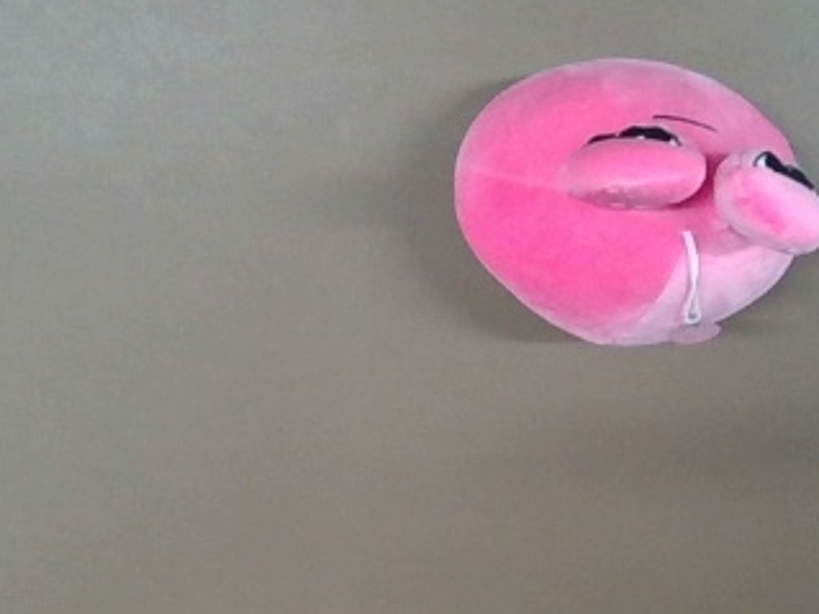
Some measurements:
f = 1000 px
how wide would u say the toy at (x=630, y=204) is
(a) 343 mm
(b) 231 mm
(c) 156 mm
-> (c) 156 mm
